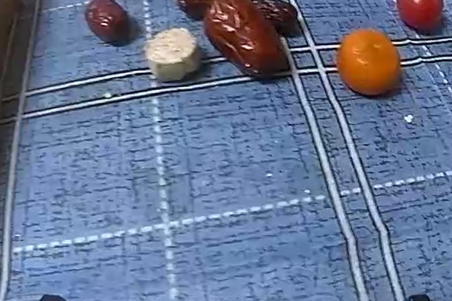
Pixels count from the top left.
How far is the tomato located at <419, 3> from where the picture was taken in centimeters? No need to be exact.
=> The camera is 22 centimeters from the tomato located at <419, 3>.
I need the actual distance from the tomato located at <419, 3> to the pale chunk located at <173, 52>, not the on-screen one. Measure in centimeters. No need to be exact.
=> About 14 centimeters apart.
